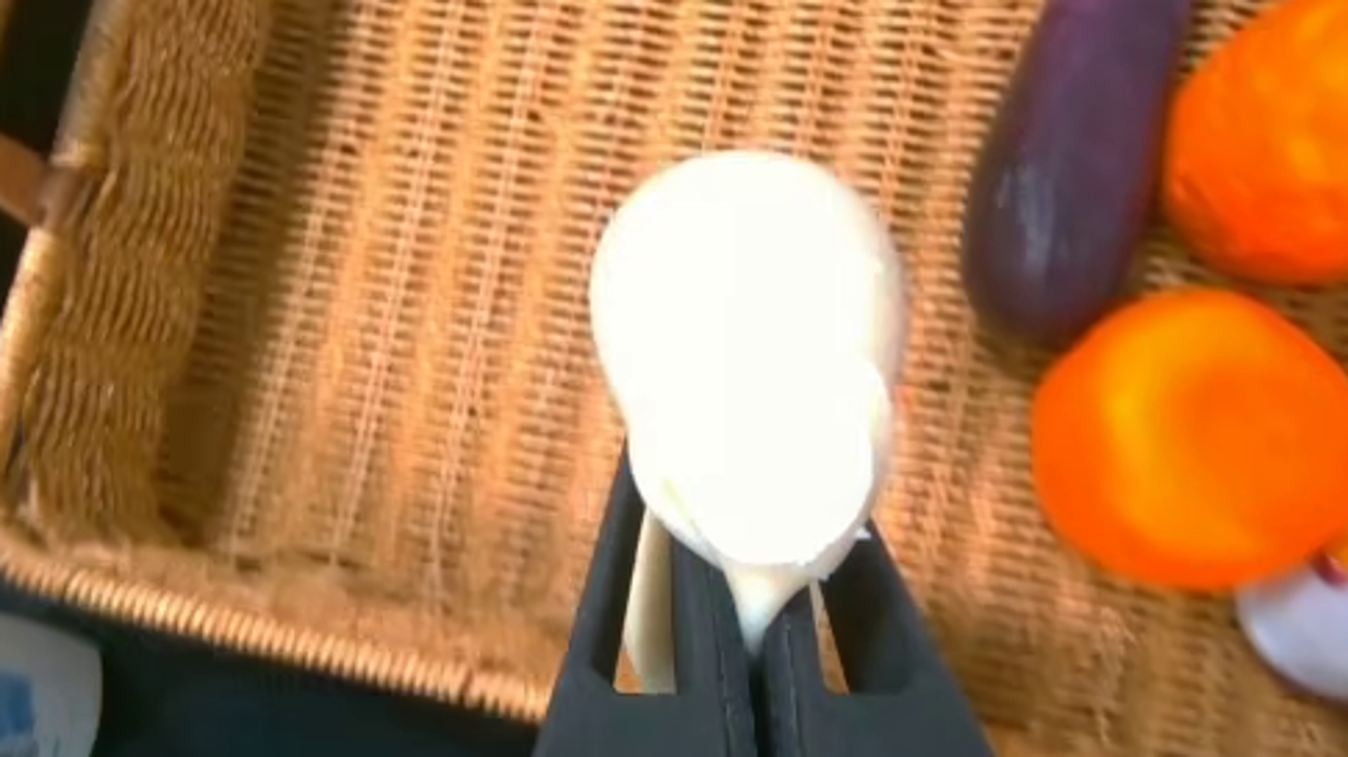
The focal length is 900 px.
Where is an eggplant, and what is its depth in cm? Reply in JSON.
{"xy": [1074, 134], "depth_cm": 22.7}
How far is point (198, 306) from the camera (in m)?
0.276
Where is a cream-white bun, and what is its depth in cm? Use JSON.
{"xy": [747, 359], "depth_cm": 7.8}
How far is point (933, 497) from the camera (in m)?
0.261
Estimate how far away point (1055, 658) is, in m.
0.254
